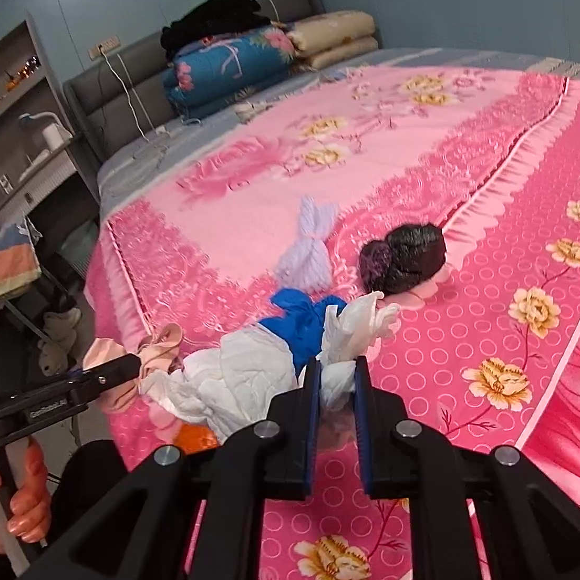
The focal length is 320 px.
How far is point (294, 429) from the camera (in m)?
0.08
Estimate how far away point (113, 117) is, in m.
1.34
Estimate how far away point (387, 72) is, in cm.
89.8
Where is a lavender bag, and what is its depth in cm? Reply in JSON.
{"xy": [306, 254], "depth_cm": 32.6}
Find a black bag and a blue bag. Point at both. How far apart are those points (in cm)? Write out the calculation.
Black bag: at (405, 259), depth ≈ 26.8 cm
Blue bag: at (303, 319), depth ≈ 25.8 cm
Gap across the image ≈ 9.8 cm
Depth gap = 26.8 - 25.8 = 1.0 cm
Distance = sqrt(gap across the image^2 + depth gap^2) = sqrt(9.8^2 + 1.0^2) = 9.9 cm
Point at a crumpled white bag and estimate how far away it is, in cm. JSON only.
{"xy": [240, 380], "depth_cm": 12.4}
